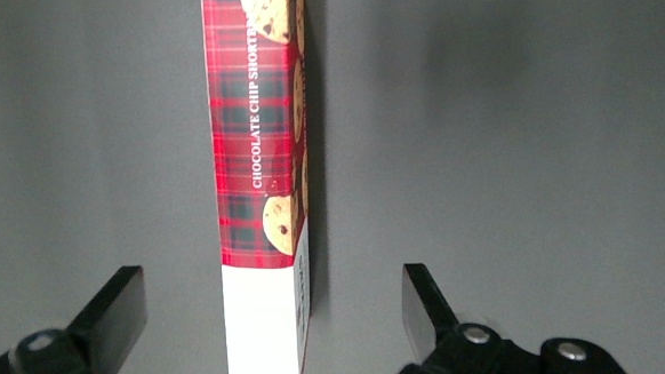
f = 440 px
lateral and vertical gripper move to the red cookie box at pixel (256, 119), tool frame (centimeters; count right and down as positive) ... -1.0, -4.5
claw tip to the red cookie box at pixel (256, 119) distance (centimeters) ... 7.5
